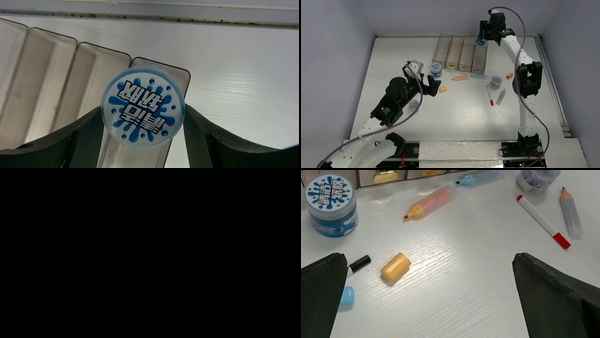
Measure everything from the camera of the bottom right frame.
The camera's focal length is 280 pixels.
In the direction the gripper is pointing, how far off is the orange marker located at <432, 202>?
23.8 centimetres
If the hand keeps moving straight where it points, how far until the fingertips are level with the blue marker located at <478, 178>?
30.2 centimetres
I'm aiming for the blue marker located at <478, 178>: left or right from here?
right
